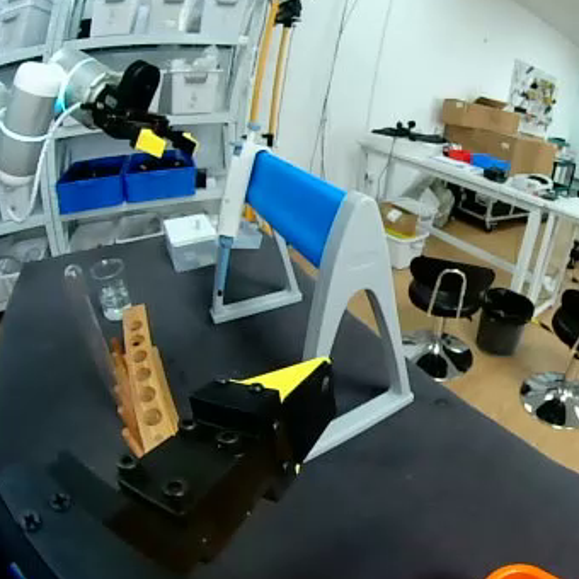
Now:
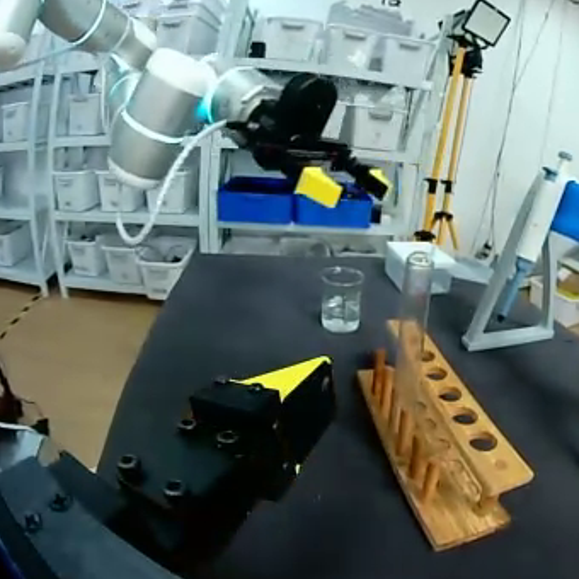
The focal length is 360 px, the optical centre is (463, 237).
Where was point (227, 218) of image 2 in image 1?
[68, 211]
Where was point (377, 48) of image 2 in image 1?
[195, 9]
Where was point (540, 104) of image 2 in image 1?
[370, 46]
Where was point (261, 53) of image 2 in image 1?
[87, 31]
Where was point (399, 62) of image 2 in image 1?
[217, 20]
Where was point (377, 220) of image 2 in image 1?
[202, 185]
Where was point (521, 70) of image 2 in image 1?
[348, 14]
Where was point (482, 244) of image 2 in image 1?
hidden
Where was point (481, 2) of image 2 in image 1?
out of view
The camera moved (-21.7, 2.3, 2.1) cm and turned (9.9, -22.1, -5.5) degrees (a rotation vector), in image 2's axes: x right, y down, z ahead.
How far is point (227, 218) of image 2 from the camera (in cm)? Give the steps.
In image 1: (68, 211)
Lens distortion: too large to triangulate
Depth ≈ 155.4 cm
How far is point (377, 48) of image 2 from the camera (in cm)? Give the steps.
In image 1: (195, 9)
Lens distortion: too large to triangulate
Depth ≈ 174.8 cm
